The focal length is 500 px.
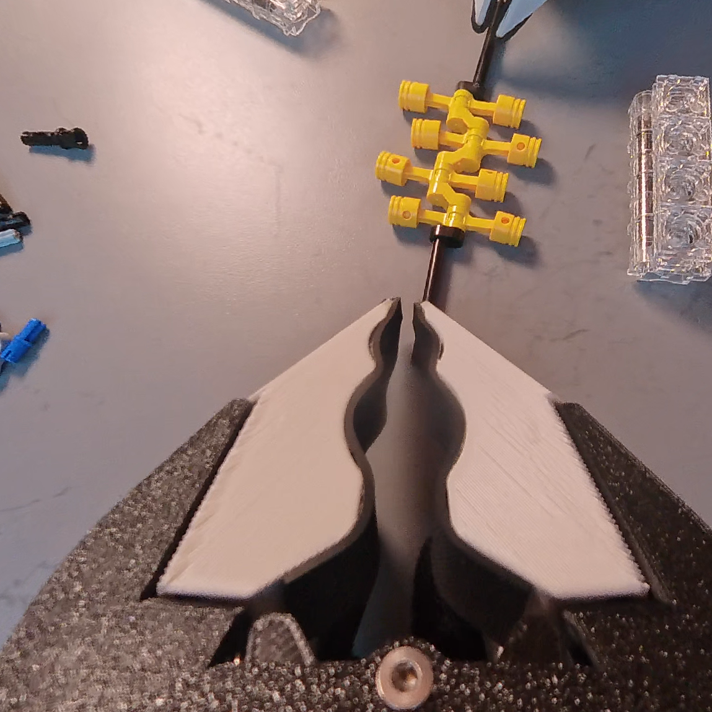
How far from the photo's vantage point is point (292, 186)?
185 mm

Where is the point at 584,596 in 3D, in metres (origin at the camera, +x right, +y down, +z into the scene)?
(0.030, 0.031, 0.060)

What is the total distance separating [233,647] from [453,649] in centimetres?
9.2

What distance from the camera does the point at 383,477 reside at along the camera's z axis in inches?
5.85

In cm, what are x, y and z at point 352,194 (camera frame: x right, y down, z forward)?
(0.0, -5.7, 18.0)

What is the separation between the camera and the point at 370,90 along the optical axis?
0.193 m

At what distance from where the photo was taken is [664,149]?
0.479 feet

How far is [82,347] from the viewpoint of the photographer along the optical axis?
178mm

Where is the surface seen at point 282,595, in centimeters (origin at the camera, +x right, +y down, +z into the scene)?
(-0.9, 3.1, 6.5)

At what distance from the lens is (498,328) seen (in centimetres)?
15.6

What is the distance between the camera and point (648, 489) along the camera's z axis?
0.241ft

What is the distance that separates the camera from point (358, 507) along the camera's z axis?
0.076 metres

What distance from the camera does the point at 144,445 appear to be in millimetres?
164
